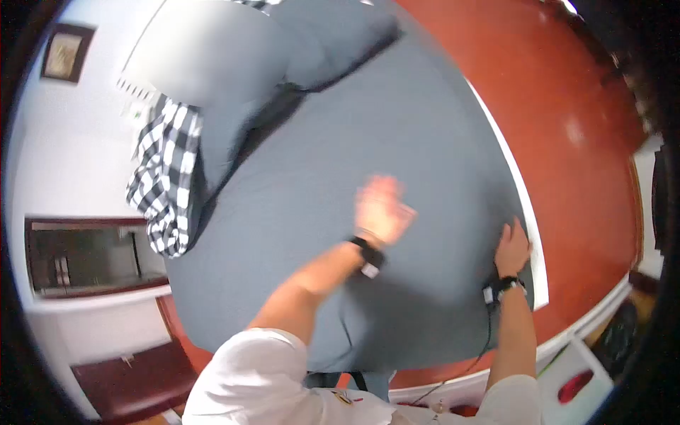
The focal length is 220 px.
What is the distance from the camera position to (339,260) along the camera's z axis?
0.368 meters

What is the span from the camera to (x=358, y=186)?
0.514m

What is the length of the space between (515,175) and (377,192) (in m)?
0.410

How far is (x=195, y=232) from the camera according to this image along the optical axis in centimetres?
74.7

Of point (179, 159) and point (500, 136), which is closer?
point (500, 136)

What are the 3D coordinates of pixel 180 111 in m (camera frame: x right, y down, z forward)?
(-0.508, -0.288, 0.522)

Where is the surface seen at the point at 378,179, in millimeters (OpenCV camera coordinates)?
(90, -49, 487)

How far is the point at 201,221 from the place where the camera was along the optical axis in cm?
73.4

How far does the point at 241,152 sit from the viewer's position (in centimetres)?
63.5

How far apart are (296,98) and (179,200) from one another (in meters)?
0.495

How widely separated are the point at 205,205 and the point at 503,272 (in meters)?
0.941

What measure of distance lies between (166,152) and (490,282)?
3.208 ft

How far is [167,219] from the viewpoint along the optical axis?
0.748 meters

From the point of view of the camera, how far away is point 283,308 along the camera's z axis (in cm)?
25.9

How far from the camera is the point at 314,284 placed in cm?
31.1

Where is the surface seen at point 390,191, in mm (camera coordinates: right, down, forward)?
(116, -21, 470)

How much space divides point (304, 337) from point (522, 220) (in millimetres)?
580

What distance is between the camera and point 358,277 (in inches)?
17.78

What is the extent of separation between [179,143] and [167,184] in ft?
0.504
